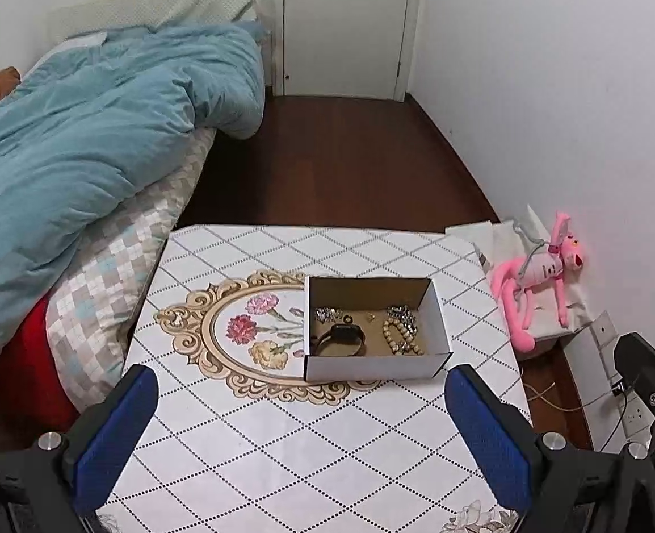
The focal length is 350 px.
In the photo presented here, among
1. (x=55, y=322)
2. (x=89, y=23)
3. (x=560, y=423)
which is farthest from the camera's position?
(x=89, y=23)

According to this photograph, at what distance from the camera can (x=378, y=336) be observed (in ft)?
1.59

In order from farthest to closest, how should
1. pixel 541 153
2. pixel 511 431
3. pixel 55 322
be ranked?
pixel 541 153
pixel 55 322
pixel 511 431

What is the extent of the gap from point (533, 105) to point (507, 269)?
601 millimetres

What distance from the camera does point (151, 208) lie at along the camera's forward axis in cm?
61.2

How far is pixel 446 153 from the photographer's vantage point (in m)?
1.74

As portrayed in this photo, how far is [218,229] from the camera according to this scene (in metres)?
0.61

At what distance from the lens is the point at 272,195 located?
1.42 meters

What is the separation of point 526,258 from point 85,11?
9.026 ft

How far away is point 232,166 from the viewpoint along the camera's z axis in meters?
1.55

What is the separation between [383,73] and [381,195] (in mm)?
1223

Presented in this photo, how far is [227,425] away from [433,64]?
2102 mm

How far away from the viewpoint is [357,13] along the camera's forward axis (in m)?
1.79

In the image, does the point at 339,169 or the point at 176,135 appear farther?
the point at 339,169

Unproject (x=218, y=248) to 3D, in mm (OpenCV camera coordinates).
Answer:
(-187, -31, 576)

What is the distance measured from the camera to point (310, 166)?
1.59 metres

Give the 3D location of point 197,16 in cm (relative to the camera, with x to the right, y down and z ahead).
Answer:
(-74.9, -150.9, 158.5)

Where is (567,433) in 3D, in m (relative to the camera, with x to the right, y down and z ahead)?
(0.738, 0.498, 0.781)

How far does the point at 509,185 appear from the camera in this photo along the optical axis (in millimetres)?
1193

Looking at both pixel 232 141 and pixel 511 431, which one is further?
pixel 232 141

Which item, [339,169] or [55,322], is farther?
[339,169]

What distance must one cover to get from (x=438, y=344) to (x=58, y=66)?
197.6 cm

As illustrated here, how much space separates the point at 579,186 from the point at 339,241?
77.6cm
